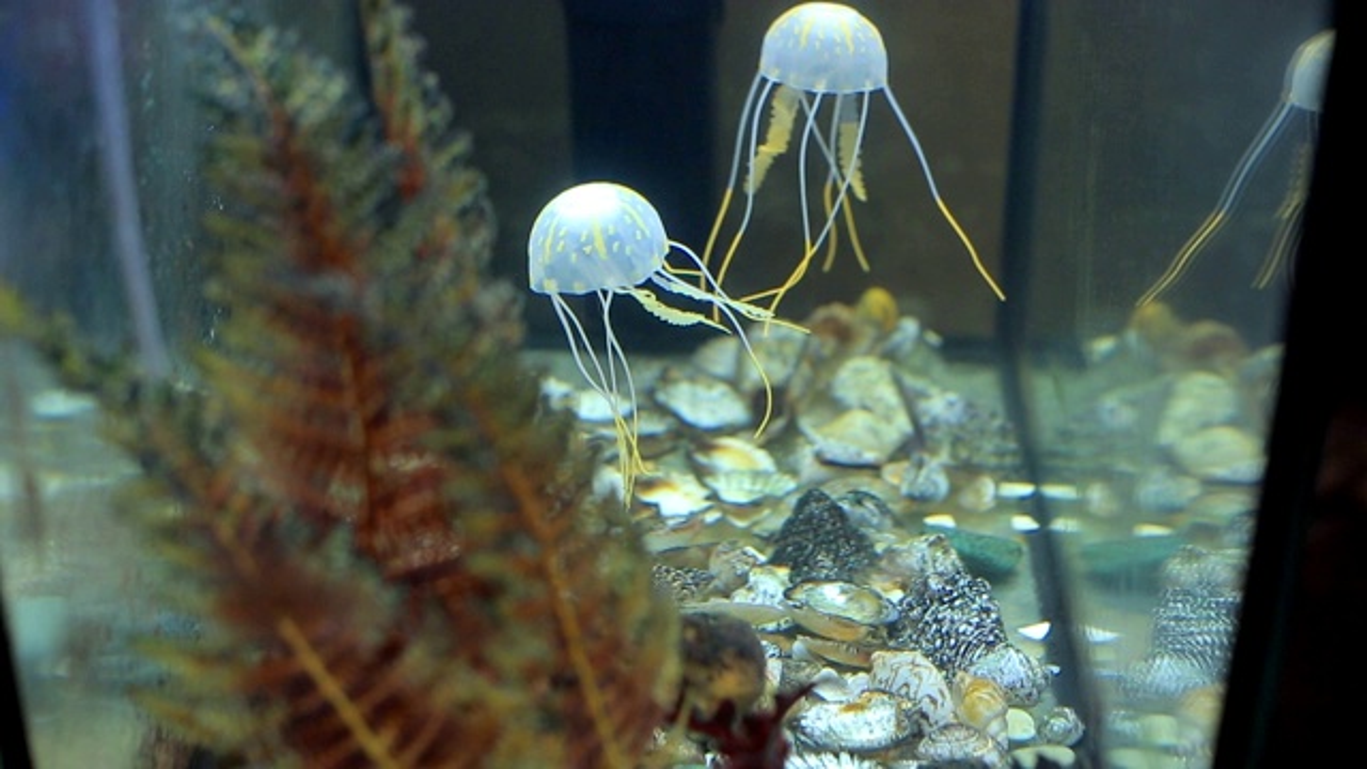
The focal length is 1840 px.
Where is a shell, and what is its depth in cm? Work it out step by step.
Location: (857, 723)
Edges: (793, 729), (915, 716)
Span in the image = sqrt((915 - 793)**2 + (729 - 716)**2) = 123 px
Real span ~ 4.2 cm
Depth = focal length * real span / span in the image = 1840 * 4.2 / 123 = 62.8 cm
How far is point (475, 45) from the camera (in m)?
0.906
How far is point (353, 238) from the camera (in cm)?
45.1
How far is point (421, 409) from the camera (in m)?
0.463
